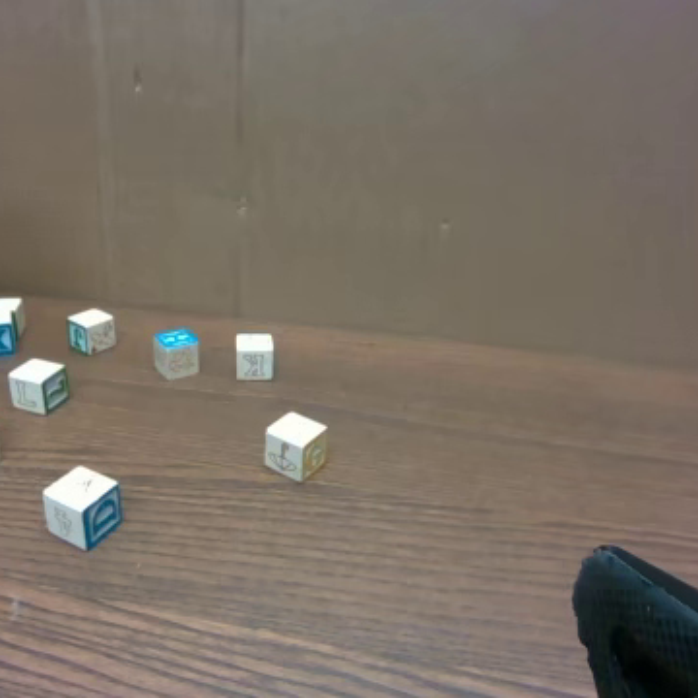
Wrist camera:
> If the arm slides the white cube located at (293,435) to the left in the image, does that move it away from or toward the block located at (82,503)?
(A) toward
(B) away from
A
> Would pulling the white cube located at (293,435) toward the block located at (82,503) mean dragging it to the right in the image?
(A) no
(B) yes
A
